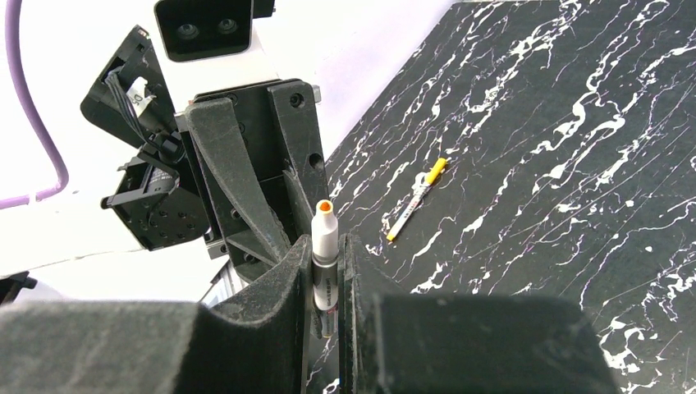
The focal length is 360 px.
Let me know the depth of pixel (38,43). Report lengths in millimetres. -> 509 millimetres
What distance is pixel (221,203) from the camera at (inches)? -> 7.5 inches
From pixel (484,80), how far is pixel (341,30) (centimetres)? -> 29.6 centimetres
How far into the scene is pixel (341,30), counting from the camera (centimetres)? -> 68.1 centimetres
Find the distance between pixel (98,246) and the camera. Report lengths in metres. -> 0.298 metres
